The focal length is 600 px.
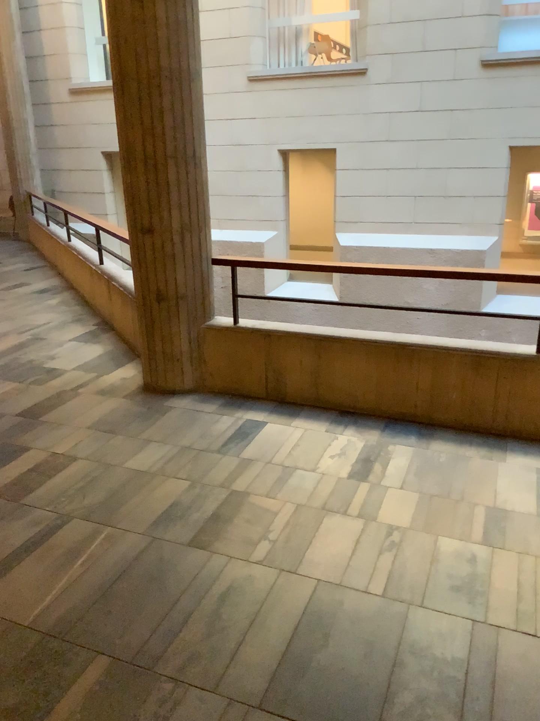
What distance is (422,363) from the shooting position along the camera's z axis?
354cm

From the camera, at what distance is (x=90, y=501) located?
2859mm

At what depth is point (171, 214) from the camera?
12.2 feet

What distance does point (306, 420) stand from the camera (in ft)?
12.1

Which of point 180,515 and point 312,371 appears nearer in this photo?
point 180,515

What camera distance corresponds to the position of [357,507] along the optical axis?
9.14ft

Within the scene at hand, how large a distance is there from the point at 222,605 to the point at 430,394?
1.89 meters

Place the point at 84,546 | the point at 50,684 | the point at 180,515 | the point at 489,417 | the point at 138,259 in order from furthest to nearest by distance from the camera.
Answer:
the point at 138,259, the point at 489,417, the point at 180,515, the point at 84,546, the point at 50,684

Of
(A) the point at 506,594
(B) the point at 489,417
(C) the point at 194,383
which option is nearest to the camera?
(A) the point at 506,594

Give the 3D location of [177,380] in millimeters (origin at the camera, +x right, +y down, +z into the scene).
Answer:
(-628, 189, 4090)

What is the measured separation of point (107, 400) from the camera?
4.01m

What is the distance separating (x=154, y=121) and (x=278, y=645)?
2.90m

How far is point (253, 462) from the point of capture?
10.5 feet

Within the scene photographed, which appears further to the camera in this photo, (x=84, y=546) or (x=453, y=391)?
(x=453, y=391)

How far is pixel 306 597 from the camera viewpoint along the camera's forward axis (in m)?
2.23

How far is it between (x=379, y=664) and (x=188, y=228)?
273cm

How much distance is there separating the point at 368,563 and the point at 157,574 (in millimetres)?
842

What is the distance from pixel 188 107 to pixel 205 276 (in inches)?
40.7

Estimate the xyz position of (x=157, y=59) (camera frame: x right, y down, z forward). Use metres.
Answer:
(-0.64, -1.69, 3.43)

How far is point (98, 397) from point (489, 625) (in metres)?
2.84

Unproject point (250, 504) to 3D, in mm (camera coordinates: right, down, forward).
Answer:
(-88, 717, 2826)

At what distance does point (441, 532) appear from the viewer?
8.45 feet

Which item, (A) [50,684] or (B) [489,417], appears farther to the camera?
(B) [489,417]
